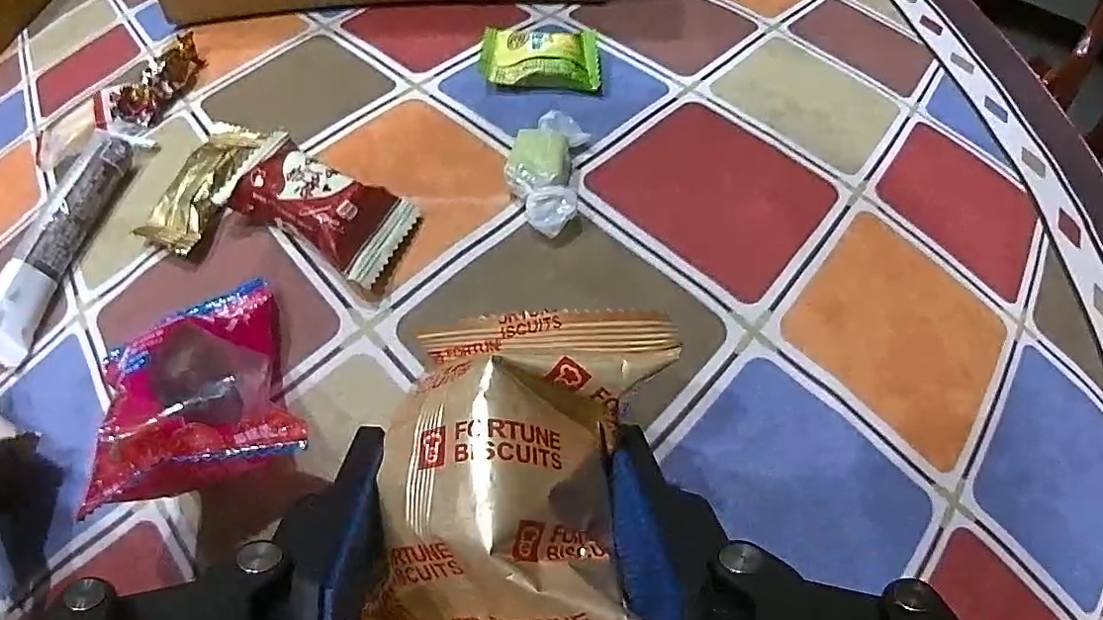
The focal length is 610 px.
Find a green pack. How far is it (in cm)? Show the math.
Pixel: (544, 57)
Opposite edges: (478, 53), (600, 60)
Size in the image = √((600 − 478)² + (60 − 53)²) = 122 px
Physical size ≈ 4.7 cm
Depth = focal length × physical size ÷ size in the image = 610 × 4.7 ÷ 122 = 23.5 cm
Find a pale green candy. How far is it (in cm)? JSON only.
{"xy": [539, 176], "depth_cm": 18.0}
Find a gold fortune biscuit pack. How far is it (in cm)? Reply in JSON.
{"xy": [509, 517], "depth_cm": 8.3}
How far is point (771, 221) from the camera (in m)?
0.178
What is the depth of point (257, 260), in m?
0.180
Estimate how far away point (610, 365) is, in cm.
10.2
